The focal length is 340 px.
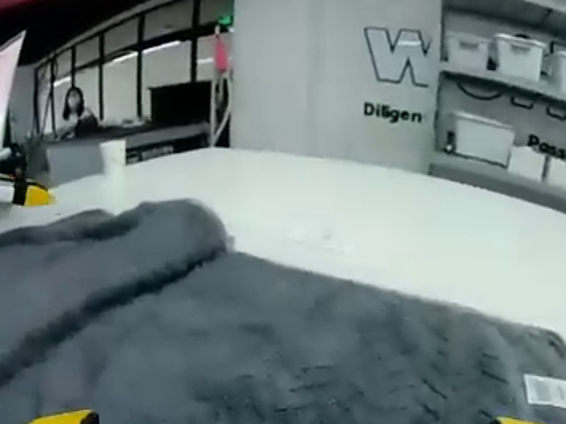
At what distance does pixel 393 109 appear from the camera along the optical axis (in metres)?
2.449

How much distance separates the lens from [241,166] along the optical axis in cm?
87.4

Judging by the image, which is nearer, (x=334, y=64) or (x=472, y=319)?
(x=472, y=319)

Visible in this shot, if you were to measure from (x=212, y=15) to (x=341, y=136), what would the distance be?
2.283 m

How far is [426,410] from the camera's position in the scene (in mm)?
162

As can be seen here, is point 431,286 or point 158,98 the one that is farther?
point 158,98

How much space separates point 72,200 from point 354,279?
57.6cm

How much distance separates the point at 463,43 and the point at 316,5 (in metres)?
1.267

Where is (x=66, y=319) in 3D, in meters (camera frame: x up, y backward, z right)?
(-0.084, -0.234, -0.186)

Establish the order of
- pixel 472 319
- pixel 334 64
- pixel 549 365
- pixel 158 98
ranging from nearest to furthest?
pixel 549 365
pixel 472 319
pixel 334 64
pixel 158 98

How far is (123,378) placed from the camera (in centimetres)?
18.1

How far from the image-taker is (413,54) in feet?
7.418

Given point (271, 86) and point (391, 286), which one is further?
point (271, 86)

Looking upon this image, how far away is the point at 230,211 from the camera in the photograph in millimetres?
516

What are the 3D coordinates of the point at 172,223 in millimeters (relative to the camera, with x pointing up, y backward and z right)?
(-11, -378, -127)

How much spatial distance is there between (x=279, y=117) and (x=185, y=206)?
2548mm

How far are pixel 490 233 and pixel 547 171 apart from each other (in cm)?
182.1

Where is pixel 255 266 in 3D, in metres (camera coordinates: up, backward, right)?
(-0.055, -0.334, -0.027)

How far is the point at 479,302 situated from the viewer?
0.937 feet

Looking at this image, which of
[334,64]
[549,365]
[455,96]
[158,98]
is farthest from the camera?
[158,98]

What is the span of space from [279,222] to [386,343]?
0.887 ft

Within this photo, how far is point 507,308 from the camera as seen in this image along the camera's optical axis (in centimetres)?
27.4

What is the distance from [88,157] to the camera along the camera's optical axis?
7.332 feet
